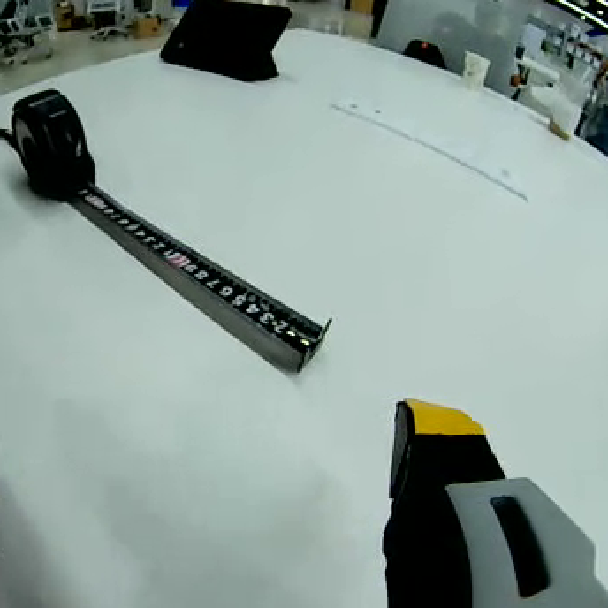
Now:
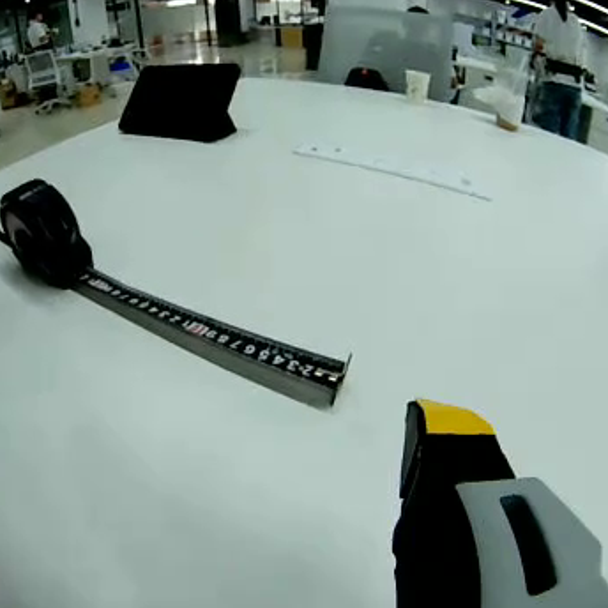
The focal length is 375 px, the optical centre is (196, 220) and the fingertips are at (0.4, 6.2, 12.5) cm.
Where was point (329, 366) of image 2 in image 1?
[304, 328]
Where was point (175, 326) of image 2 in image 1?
[158, 253]
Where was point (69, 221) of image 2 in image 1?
[75, 134]
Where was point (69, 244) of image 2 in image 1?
[73, 157]
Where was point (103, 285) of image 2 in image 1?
[98, 202]
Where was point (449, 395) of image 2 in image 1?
[431, 391]
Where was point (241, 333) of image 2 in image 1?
[221, 272]
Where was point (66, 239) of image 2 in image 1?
[70, 152]
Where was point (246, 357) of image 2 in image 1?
[220, 300]
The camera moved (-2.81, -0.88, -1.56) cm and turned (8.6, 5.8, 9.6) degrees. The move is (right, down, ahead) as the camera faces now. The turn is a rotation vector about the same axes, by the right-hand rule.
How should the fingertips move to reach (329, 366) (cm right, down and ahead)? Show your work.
Same point in image 1: (304, 328)
Lens distortion: too large to triangulate
Depth ~ 20.0 cm
Right of the camera ~ 7.9 cm
Down from the camera ~ 8.7 cm
Offset = (right, down, depth) - fingertips = (7.9, 8.7, 20.0) - (0.4, 6.2, 12.5) = (7.5, 2.5, 7.5) cm
If I closed now, would that point be between the fingertips? no
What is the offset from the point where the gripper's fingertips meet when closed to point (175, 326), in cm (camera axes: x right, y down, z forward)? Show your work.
Same point in image 1: (158, 253)
Lens distortion: small
With the camera's turn undone = (158, 253) rotated by (-8.6, -5.8, -9.6) degrees = (129, 321)
Shift in x = 129 - 175 = -46 px
Pixels from centre = 129 - 196 = -67 px
Depth = (focal length * move right - pixels from centre * move ahead) / shift = (375 * (-2.81) - (-67) * (-1.56)) / (-46) = (-1053.75 - 104.52) / (-46) = -1158.27 / (-46) = 25.2 cm
Right of the camera ~ -1.4 cm
Down from the camera ~ 7.3 cm
Offset = (right, down, depth) - fingertips = (-1.4, 7.3, 25.2) - (0.4, 6.2, 12.5) = (-1.8, 1.1, 12.7) cm
If I closed now, would that point be between the fingertips? no
